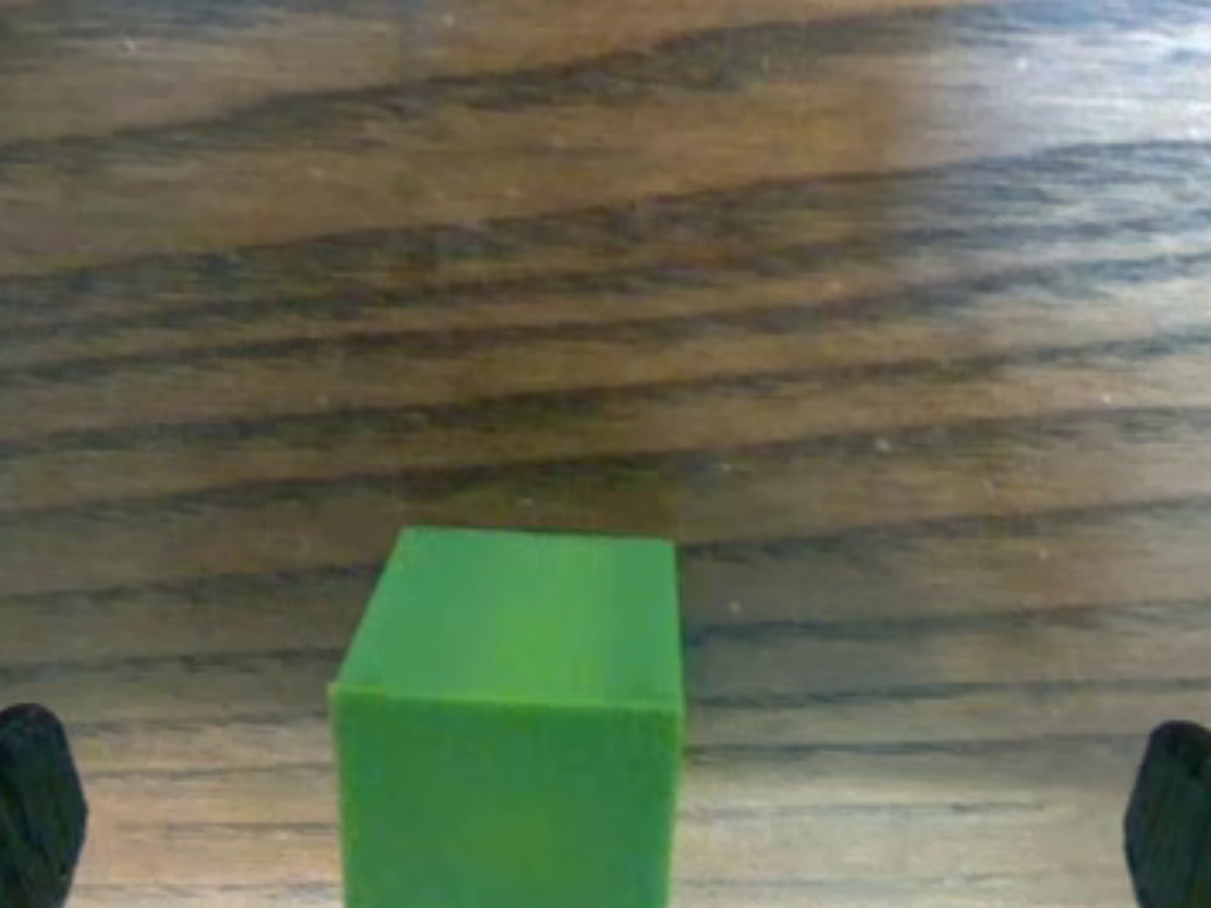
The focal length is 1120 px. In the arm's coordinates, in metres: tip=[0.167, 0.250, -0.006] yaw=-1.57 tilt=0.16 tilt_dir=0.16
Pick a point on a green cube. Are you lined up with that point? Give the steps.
Green cube: pixel (509, 786)
Spot straight below the gripper: (601, 777)
Offset right in the image ≈ -0.007 m
Offset up in the image ≈ 0.010 m
Image right, in the arm's axes = (cos(yaw), sin(yaw)) = (cos(-1.57), sin(-1.57)) = (0.001, -1.000)
Image up, in the arm's axes = (-sin(yaw), cos(yaw)) = (1.000, 0.001)
Move = offset right × image right + offset up × image up = -0.007 × (0.001, -1.000) + 0.010 × (1.000, 0.001) = (0.010, 0.007) m
Goal = tip + move = (0.167, 0.250) + (0.010, 0.007) = (0.177, 0.257) m
Distance to move = √(0.010² + 0.007²) = 0.012 m
Lined up (within 0.02 m)? 0.012 < 0.02, so yes
